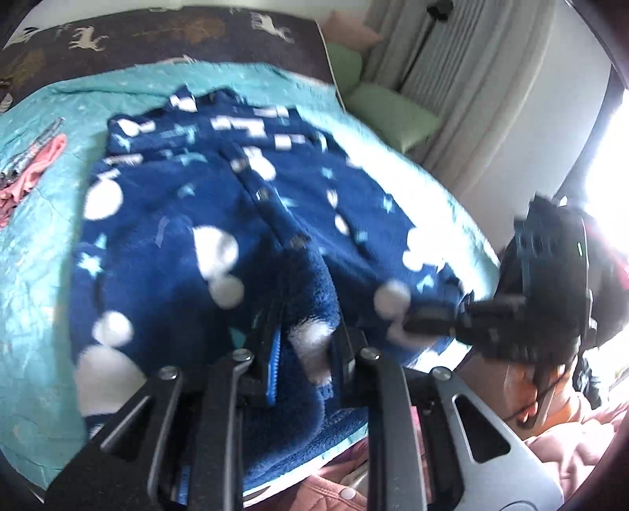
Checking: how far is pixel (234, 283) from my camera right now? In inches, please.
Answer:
Somewhere near 7.2 inches.
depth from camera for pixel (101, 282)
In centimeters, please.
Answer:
Its depth is about 13.2 centimeters.
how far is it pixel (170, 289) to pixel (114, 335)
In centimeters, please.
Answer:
My estimate is 5.8 centimeters.
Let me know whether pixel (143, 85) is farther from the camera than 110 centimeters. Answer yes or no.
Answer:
no
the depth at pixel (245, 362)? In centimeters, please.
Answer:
Its depth is about 7.3 centimeters.
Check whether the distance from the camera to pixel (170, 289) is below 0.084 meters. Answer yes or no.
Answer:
no
